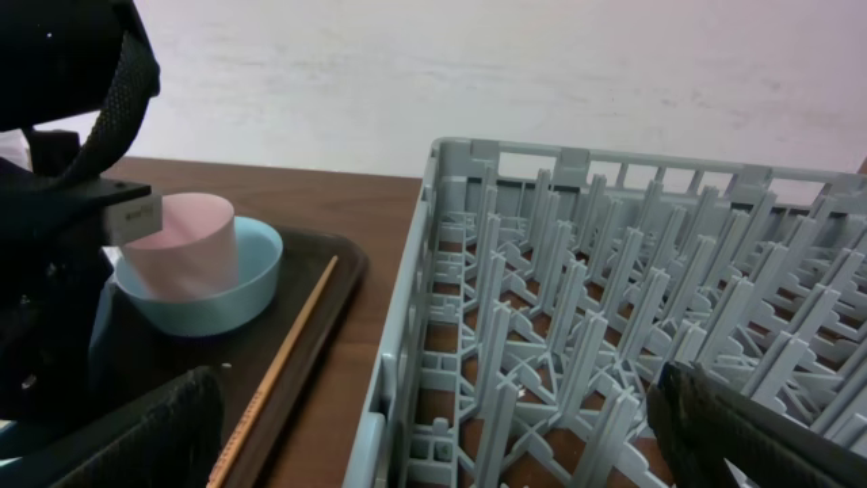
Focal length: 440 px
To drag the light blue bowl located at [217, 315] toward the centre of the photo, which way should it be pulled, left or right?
Right.
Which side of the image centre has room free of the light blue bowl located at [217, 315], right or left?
Right.
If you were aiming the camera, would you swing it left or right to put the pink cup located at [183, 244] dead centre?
Left.
